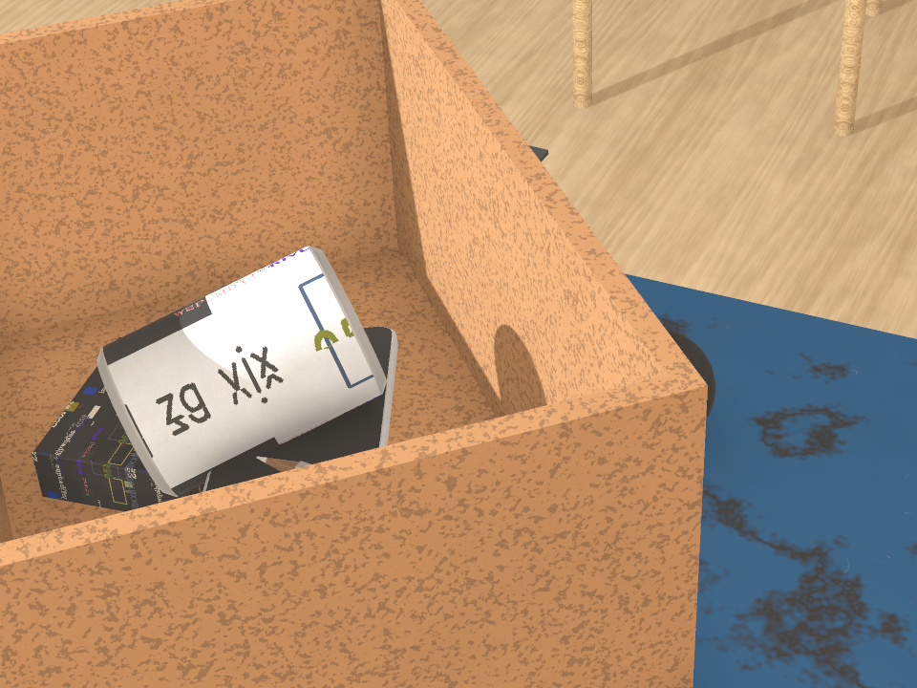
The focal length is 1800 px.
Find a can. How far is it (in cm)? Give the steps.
Pixel: (241, 371)
Edge pixels: (124, 429), (356, 313)
Size in pixels = sqrt((356 - 124)^2 + (429 - 313)^2) = 259 px
True size: about 11.0 cm
Distance from the camera = focal length * true size / size in pixels = 1800 * 11.0 / 259 = 76.4 cm
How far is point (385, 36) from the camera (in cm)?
92.7
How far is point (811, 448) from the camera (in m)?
0.87
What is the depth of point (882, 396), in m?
0.90
